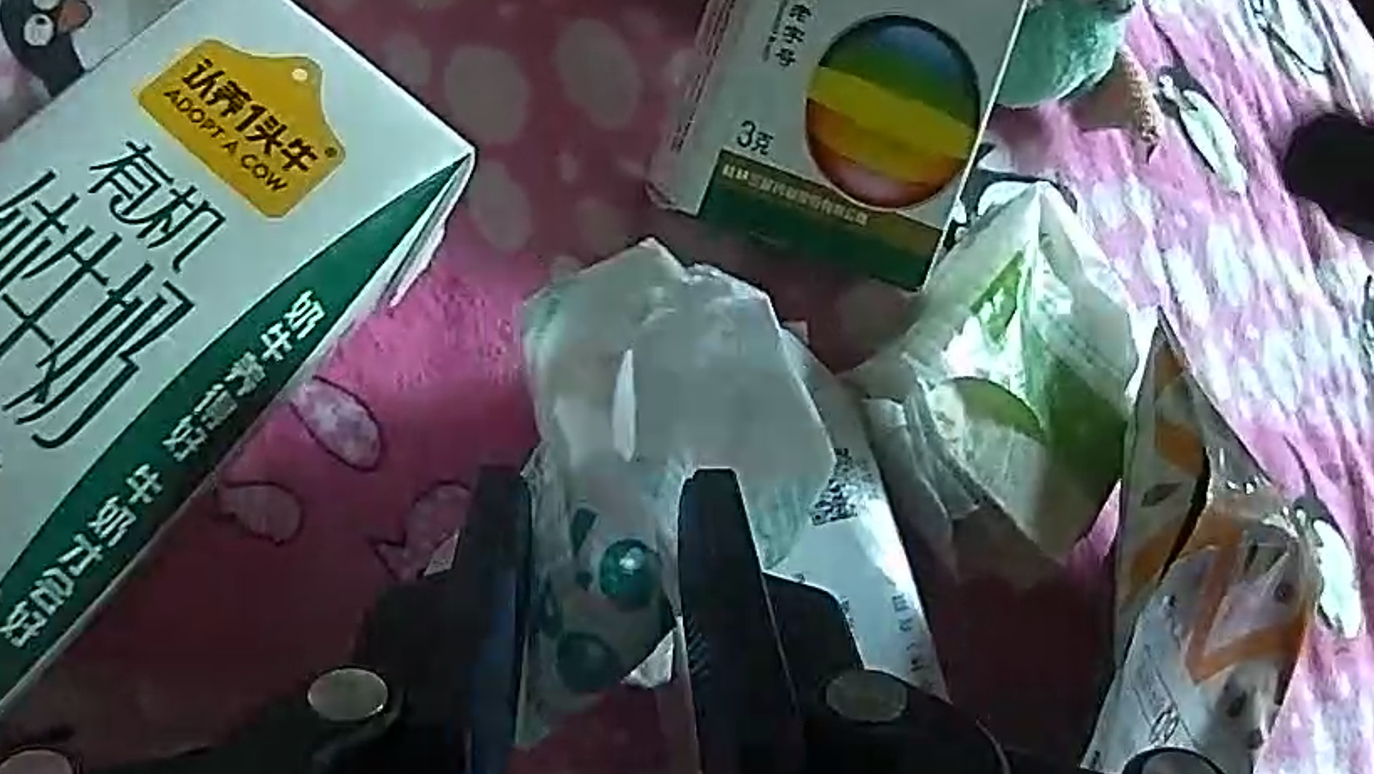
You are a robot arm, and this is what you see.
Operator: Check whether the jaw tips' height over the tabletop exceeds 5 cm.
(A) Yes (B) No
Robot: B
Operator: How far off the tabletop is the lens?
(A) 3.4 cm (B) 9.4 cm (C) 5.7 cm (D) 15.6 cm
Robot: D
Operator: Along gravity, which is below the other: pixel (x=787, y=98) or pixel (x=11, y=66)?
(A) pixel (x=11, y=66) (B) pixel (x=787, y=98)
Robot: A
